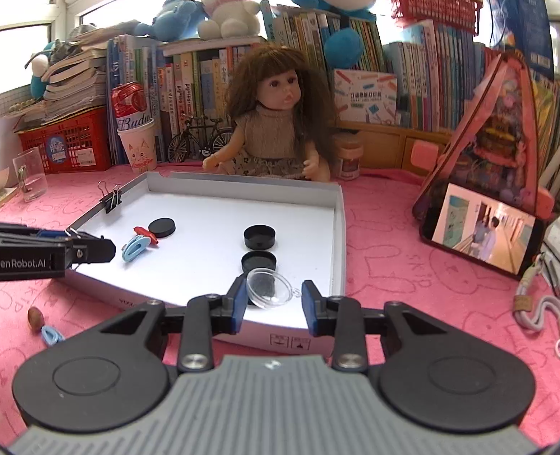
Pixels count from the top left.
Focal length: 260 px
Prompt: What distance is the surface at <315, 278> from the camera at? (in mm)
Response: 246 mm

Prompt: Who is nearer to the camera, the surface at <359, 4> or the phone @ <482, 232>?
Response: The phone @ <482, 232>

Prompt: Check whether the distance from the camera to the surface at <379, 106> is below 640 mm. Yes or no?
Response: Yes

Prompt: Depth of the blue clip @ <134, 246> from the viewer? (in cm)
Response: 25.6 cm

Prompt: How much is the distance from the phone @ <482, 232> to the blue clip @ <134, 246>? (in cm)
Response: 39.6 cm

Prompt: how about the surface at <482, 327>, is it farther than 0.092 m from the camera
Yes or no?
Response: Yes

